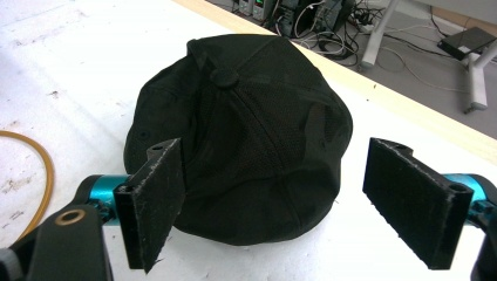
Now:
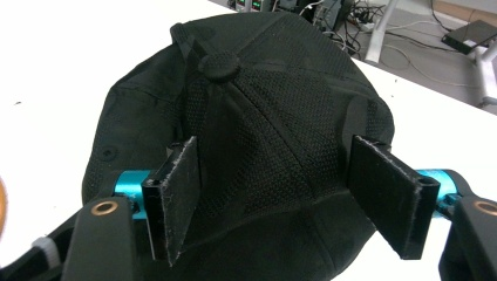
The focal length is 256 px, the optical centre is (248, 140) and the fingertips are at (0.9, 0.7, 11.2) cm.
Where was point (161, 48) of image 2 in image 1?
[180, 58]
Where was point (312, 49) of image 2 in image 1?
[290, 67]
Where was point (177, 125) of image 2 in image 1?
[192, 117]
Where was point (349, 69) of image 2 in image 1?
[316, 83]
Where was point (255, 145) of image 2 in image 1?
[246, 132]
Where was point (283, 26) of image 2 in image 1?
[271, 48]
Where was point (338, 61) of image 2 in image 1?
[308, 77]
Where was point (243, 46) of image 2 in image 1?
[241, 63]
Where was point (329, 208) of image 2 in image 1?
[299, 182]
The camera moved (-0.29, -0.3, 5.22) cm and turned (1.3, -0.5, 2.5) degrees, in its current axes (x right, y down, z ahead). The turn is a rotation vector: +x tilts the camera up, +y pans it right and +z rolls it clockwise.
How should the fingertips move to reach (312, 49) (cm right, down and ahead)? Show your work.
In image 1: (290, 67)
Lens distortion: small
With the camera's turn undone = (290, 67) rotated by (-1.3, 0.5, -2.5) degrees = (289, 71)
Disparity in x = 289 - 312 = -23 px
Pixels from centre = 289 - 248 = 41 px
Depth = (focal length * move right - pixels from centre * move ahead) / disparity = (256 * (-0.29) - 41 * 5.22) / (-23) = (-74.24 - 214.02) / (-23) = -288.26 / (-23) = 12.5 cm
Right of the camera = (x - centre x) * depth / focal length = (312 - 248) * 12.5 / 256 = 3.1 cm
Down from the camera = (y - centre y) * depth / focal length = (49 - 140) * 12.5 / 256 = -4.4 cm
From the fingertips = (right, down, depth) - fingertips = (3.1, -4.4, 12.5) - (0.9, 0.7, 11.2) = (2.2, -5.1, 1.3) cm
If I closed now, would that point be between the fingertips? no
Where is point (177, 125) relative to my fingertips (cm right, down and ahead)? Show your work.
In image 1: (192, 117)
Lens distortion: small
With the camera's turn undone = (192, 117) rotated by (-1.3, 0.5, -2.5) degrees = (194, 125)
Disparity in x = 194 - 177 = 17 px
Pixels from centre = 194 - 248 = -54 px
Depth = (focal length * move right - pixels from centre * move ahead) / disparity = (256 * (-0.29) - (-54) * 5.22) / 17 = (-74.24 - (-281.88)) / 17 = 207.64 / 17 = 12.2 cm
Right of the camera = (x - centre x) * depth / focal length = (177 - 248) * 12.2 / 256 = -3.4 cm
Down from the camera = (y - centre y) * depth / focal length = (125 - 140) * 12.2 / 256 = -0.7 cm
From the fingertips = (right, down, depth) - fingertips = (-3.4, -0.7, 12.2) - (0.9, 0.7, 11.2) = (-4.3, -1.4, 1.0) cm
If I closed now, would that point be between the fingertips? maybe
